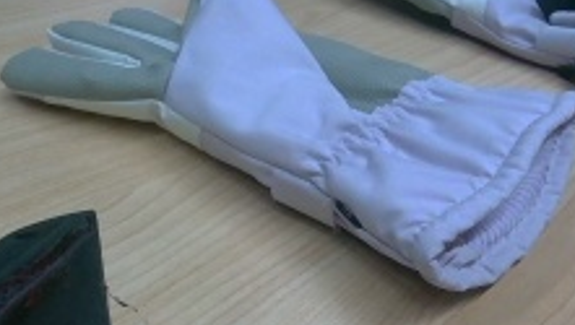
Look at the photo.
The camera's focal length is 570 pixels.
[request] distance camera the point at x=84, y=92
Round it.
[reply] 25 centimeters
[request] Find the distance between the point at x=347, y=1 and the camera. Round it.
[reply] 40 centimeters
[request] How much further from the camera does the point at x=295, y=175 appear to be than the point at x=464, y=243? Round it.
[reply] 3 centimeters
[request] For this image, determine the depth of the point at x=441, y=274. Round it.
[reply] 16 centimeters
